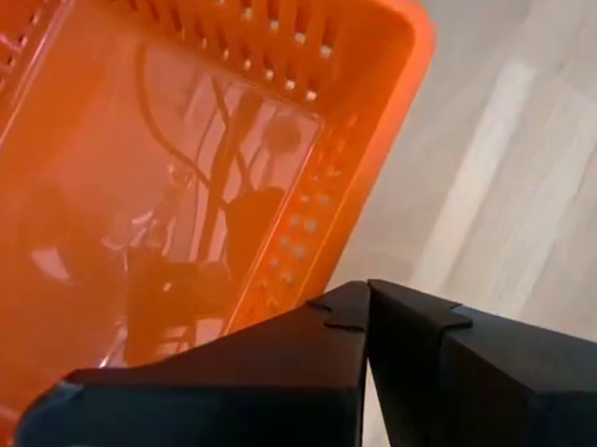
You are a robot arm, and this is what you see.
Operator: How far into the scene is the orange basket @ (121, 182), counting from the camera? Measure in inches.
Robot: It's roughly 6.1 in from the lens.
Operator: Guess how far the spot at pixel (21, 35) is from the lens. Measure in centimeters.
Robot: 15.4 cm from the camera.
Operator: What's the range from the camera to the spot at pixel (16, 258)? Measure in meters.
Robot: The spot at pixel (16, 258) sits about 0.155 m away.
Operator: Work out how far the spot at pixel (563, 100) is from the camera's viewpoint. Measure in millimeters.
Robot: Depth: 162 mm.
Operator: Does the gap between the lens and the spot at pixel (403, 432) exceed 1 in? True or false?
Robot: True
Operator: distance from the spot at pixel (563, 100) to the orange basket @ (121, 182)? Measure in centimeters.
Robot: They're about 16.7 cm apart.
